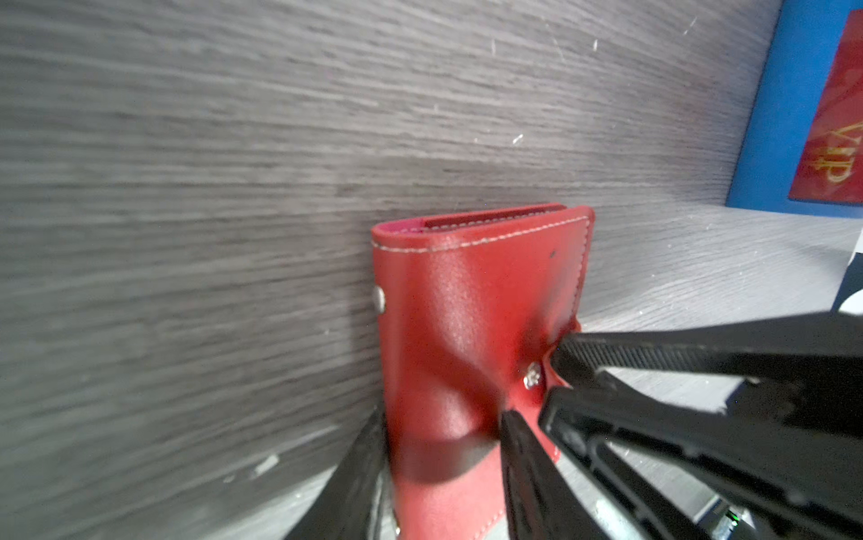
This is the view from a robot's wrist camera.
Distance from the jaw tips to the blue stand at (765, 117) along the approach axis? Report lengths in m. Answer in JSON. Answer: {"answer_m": 0.113}
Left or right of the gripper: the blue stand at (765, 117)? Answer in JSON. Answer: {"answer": "right"}
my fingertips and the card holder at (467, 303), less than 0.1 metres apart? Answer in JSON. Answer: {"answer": true}
